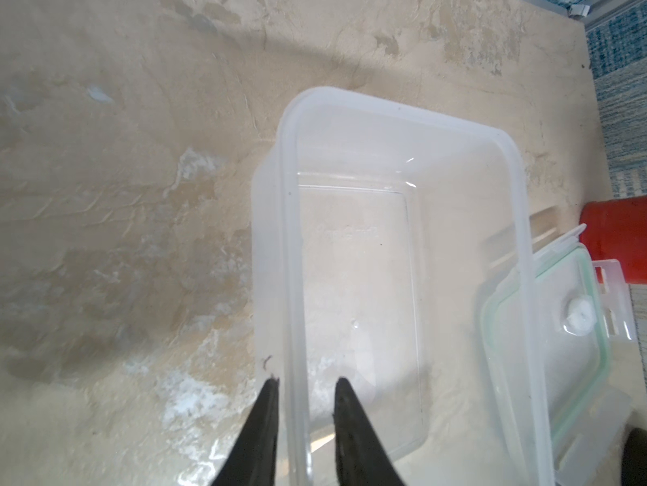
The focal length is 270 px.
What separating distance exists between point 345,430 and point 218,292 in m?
0.083

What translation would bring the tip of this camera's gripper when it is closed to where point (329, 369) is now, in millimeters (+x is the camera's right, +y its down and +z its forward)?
(8, 19, 60)

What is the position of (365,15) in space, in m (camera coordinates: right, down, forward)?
(0.028, -0.145, 0.182)

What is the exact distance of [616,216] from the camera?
0.991ft

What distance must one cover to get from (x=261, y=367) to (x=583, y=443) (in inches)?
13.98

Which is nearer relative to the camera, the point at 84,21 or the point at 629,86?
the point at 84,21

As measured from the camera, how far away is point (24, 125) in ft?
0.320

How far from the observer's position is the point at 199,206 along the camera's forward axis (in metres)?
0.127

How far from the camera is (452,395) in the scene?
0.203m

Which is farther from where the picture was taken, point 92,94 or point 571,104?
point 571,104

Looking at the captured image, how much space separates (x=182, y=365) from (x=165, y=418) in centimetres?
2.1

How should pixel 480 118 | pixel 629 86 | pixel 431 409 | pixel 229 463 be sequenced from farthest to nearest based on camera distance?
pixel 629 86
pixel 480 118
pixel 431 409
pixel 229 463

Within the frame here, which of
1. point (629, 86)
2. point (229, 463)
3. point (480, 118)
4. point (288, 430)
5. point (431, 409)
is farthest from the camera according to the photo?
point (629, 86)

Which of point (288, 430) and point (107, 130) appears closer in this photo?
point (288, 430)

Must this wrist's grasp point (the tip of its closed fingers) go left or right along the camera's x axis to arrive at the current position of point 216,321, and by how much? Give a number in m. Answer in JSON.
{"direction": "left", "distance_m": 0.046}

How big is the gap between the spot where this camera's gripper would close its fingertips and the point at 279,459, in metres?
0.042

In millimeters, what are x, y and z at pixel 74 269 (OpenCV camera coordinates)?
(-100, 10, 104)

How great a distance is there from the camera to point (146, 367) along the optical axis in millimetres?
115

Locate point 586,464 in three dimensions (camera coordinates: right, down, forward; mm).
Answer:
(263, 207, 294)

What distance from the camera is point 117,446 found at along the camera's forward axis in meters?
0.109

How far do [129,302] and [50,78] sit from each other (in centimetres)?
9.1

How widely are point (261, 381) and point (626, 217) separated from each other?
387mm

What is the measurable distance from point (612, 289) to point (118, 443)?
1.463ft

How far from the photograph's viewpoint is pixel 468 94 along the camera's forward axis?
9.21 inches

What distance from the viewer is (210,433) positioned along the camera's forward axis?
0.414 feet

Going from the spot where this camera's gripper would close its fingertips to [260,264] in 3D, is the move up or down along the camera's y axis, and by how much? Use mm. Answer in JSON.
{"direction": "up", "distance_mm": 38}

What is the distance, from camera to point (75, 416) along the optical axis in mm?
103
